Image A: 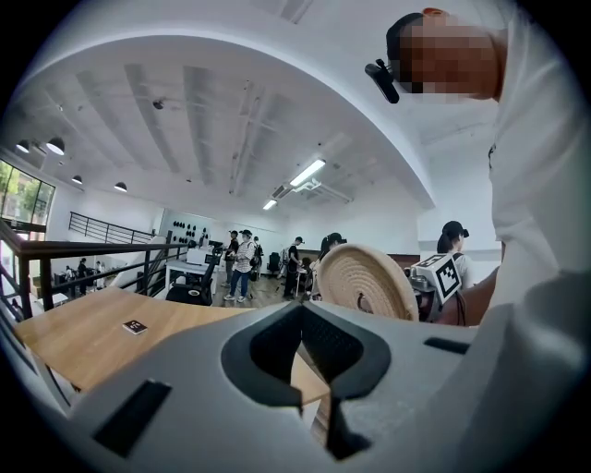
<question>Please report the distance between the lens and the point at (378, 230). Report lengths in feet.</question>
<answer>9.0</answer>
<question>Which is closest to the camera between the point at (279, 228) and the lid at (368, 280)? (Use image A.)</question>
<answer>lid at (368, 280)</answer>
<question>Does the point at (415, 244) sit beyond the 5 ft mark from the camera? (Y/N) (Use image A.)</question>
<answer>Y</answer>
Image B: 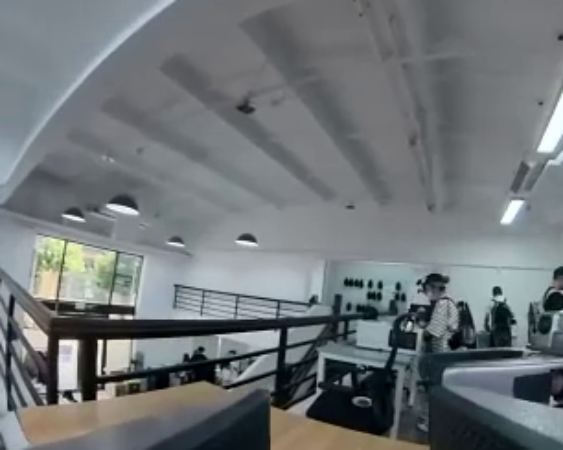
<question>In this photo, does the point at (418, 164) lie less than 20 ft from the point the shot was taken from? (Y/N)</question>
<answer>Y</answer>
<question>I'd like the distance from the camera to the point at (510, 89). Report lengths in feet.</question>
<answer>6.9</answer>
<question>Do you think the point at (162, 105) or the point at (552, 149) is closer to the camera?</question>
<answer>point at (552, 149)</answer>
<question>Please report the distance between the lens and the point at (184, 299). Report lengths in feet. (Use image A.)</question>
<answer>4.4</answer>
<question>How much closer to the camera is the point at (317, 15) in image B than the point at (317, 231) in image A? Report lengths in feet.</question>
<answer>7.7</answer>
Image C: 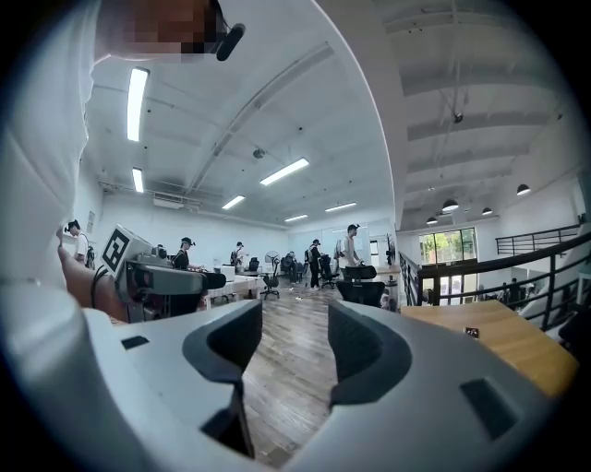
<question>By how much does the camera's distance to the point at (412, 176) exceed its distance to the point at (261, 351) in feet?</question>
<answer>7.3</answer>
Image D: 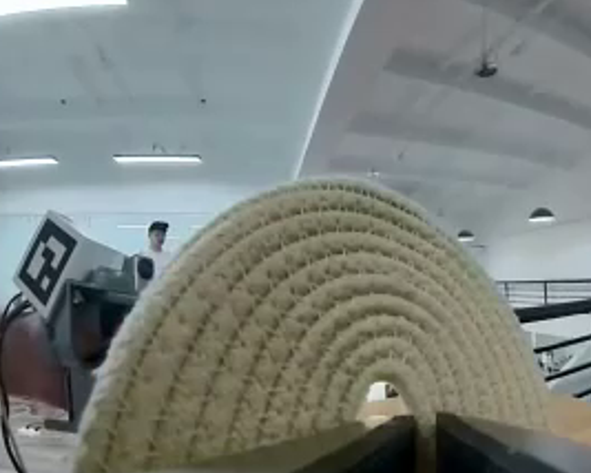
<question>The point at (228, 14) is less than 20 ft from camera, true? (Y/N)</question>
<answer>Y</answer>
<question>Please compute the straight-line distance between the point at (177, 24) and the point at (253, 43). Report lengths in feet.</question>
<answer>2.5</answer>
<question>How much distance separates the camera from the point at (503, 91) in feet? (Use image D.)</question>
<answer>11.9</answer>
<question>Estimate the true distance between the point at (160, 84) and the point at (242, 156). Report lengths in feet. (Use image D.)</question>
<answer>6.9</answer>
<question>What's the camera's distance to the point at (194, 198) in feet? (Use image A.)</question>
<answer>17.0</answer>
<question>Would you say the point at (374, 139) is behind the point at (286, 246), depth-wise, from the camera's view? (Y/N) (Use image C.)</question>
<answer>N</answer>
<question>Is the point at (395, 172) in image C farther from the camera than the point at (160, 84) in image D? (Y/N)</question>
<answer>N</answer>
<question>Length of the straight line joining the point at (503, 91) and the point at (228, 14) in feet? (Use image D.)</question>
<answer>11.0</answer>
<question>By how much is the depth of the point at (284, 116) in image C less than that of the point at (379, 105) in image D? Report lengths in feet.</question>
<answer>7.9</answer>
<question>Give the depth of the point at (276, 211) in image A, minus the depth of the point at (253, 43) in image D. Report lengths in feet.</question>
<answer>9.5</answer>
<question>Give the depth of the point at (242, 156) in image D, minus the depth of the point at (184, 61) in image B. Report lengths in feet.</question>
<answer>9.6</answer>
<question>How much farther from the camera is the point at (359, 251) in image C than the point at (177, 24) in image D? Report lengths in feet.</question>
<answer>7.4</answer>
